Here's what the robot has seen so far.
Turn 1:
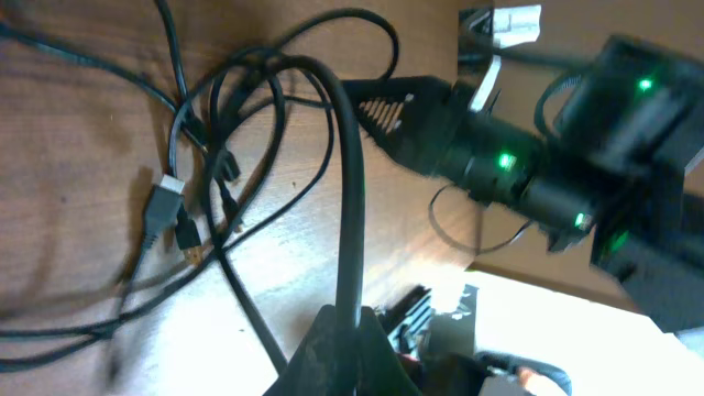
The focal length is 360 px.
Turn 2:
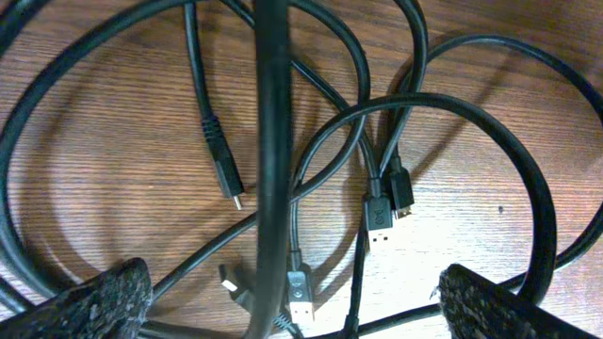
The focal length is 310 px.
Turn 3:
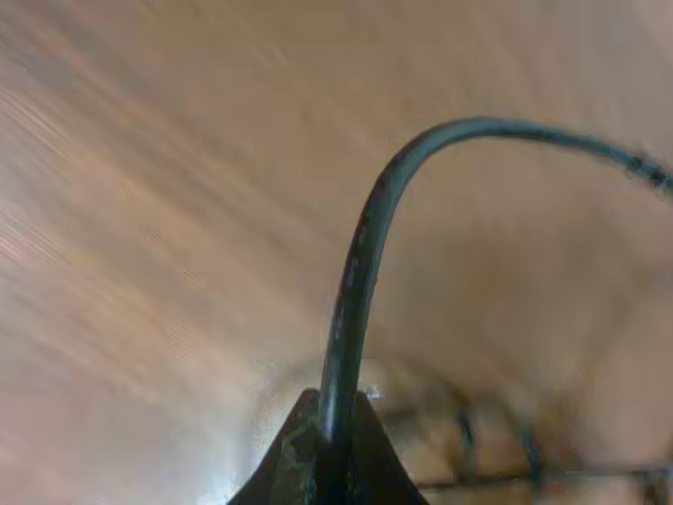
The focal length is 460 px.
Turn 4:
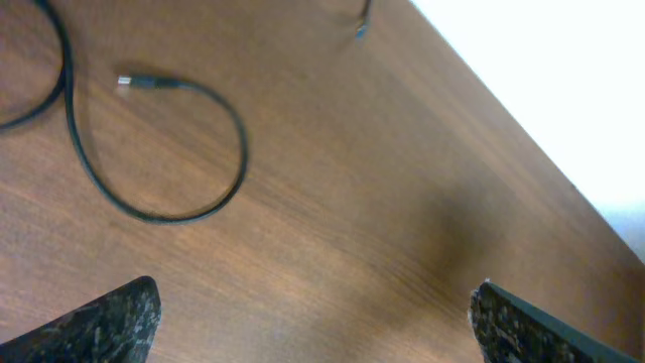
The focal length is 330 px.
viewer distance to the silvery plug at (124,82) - 306 mm
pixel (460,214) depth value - 532 mm
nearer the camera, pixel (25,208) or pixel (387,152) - pixel (25,208)
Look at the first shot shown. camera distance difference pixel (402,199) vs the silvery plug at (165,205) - 287 mm
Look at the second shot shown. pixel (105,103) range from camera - 137 mm
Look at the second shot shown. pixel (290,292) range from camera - 168 mm
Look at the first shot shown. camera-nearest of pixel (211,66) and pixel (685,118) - pixel (685,118)
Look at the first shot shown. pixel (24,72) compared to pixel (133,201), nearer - pixel (24,72)
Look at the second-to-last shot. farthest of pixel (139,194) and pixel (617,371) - pixel (617,371)
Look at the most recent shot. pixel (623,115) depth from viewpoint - 566 mm
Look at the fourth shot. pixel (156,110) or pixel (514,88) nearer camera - pixel (156,110)
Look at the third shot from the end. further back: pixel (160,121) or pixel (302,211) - pixel (302,211)
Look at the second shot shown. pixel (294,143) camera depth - 162 mm
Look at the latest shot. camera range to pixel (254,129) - 369 mm
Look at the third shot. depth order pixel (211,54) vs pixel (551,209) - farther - pixel (551,209)
